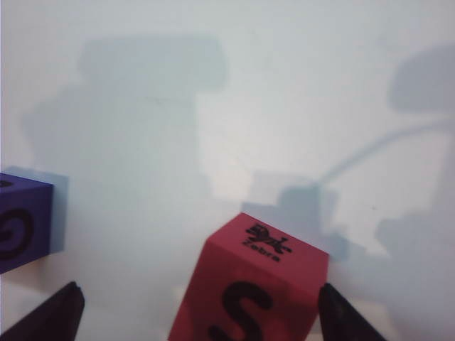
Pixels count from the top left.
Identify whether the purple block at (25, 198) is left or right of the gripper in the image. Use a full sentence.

With respect to the fingers, the purple block at (25, 198) is located on the left.

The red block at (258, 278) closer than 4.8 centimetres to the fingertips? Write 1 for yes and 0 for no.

1

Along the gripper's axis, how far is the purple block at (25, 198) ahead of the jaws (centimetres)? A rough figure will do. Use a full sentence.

Looking down the gripper's axis, the fingertips are behind the purple block at (25, 198) by 9 centimetres.

